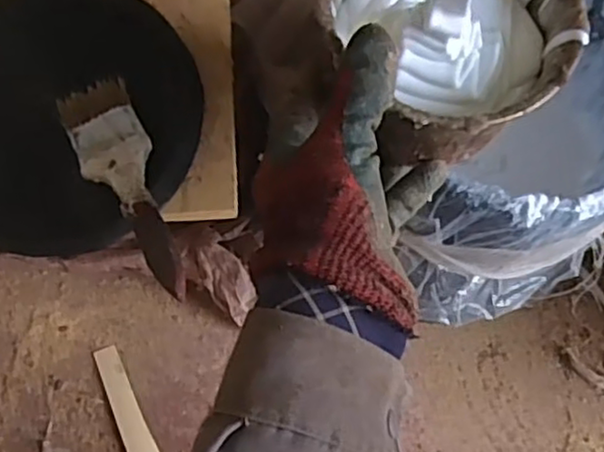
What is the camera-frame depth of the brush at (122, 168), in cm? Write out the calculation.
Edge pixels: (100, 82), (180, 301)
Actual span parallel to the image plane ≈ 15.9 cm
Apparent span = √((180 - 100)² + (301 - 82)²) = 233 px
Focal length ≈ 670 px
Distance = focal length · actual span / apparent span = 670 · 15.9 / 233 = 45.7 cm
